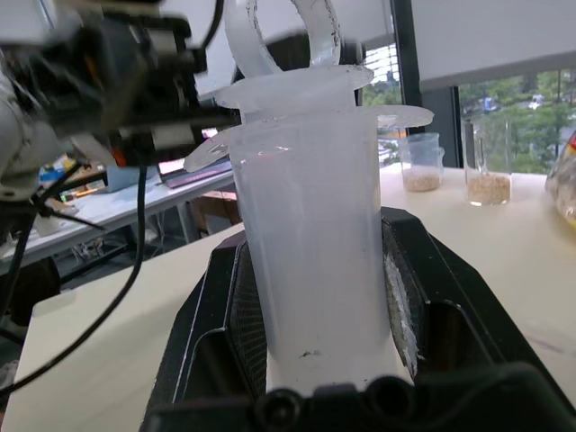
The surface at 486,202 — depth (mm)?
That's 512 mm.
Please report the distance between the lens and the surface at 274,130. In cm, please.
The camera is 7.3 cm from the surface at 274,130.
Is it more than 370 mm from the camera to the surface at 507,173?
Yes
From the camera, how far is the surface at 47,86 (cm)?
The camera is 14.8 cm from the surface at 47,86.
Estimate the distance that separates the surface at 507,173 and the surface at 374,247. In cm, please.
Just about 48.3 cm.
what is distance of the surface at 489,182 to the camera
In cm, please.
Approximately 48.9 cm.
